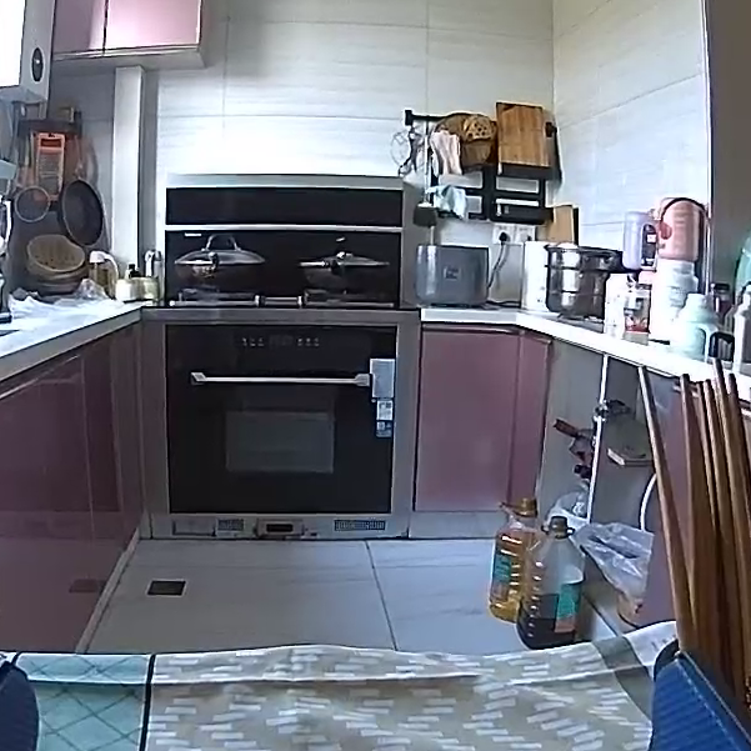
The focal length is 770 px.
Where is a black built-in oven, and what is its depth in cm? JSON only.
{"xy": [284, 422], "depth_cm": 254.6}
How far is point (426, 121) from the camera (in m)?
2.833
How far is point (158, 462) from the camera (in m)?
2.531
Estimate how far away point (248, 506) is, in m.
2.610
